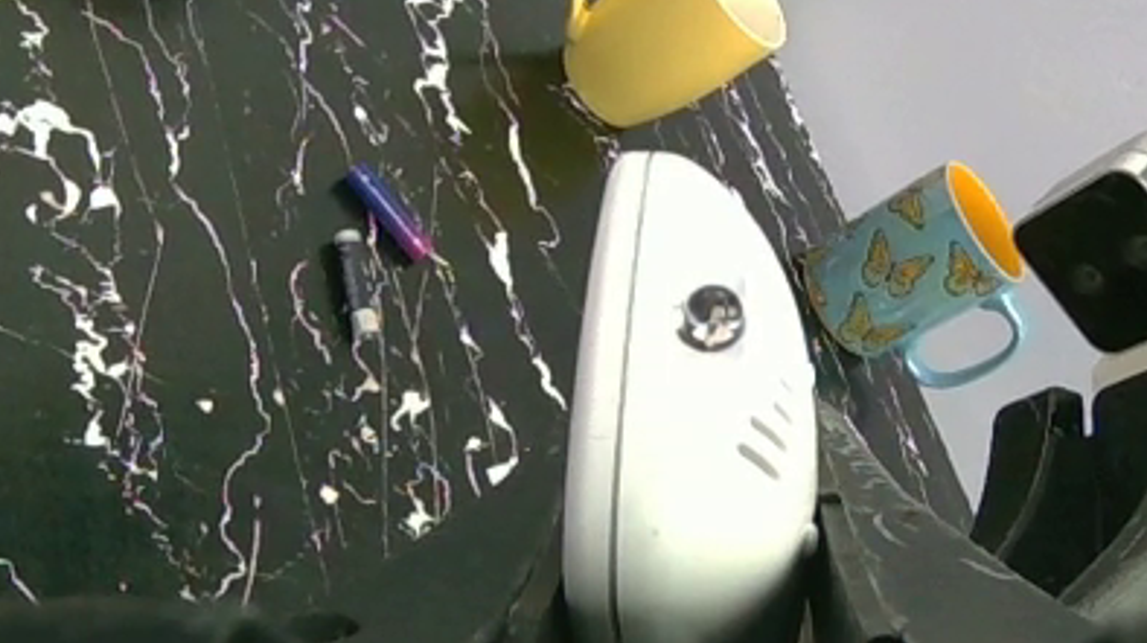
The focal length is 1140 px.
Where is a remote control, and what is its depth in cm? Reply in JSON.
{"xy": [691, 405], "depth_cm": 8.8}
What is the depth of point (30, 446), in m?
0.30
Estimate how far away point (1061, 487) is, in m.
0.24
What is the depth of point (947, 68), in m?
0.88
